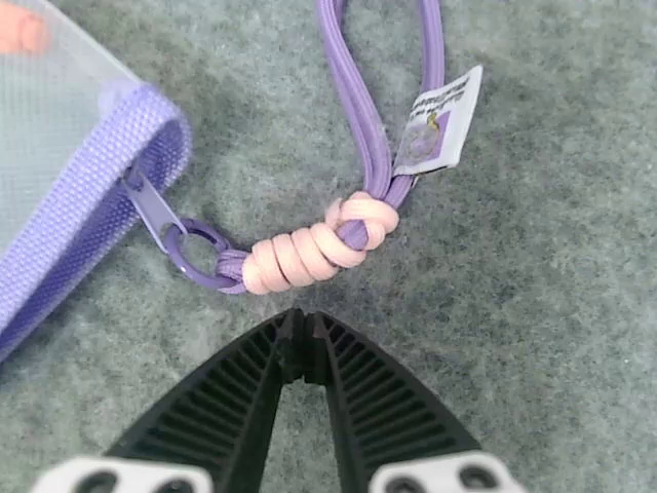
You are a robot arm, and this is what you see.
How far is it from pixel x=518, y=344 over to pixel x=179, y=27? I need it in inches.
5.8 in
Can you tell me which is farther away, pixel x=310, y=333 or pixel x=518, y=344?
pixel x=518, y=344
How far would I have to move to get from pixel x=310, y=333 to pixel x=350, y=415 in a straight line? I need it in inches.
1.4 in
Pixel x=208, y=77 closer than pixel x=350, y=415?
no
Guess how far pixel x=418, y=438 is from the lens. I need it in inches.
3.3 in
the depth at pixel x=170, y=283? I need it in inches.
5.4 in
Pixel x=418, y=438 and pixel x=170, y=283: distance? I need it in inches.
3.4 in
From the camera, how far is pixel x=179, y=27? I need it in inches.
5.9 in
